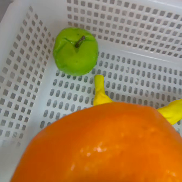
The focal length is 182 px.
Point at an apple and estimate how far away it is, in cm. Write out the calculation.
Position in the image: (75, 52)
Edges: (54, 47), (97, 57)
Size in the image = √((97 − 54)² + (57 − 47)²) = 44 px
Actual size ≈ 6.3 cm
Distance = focal length × actual size ÷ size in the image = 182 × 6.3 ÷ 44 = 26.1 cm
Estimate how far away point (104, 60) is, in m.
0.318
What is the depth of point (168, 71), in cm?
32.5
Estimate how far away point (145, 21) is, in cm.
27.5
